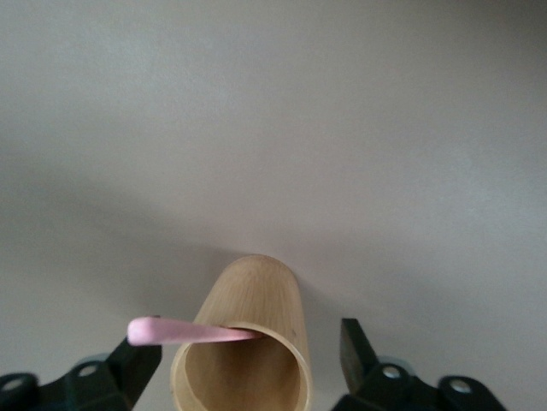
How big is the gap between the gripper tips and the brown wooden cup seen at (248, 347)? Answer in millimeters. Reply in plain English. About 135 millimetres.
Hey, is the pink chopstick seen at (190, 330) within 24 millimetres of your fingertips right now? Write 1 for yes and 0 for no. 0
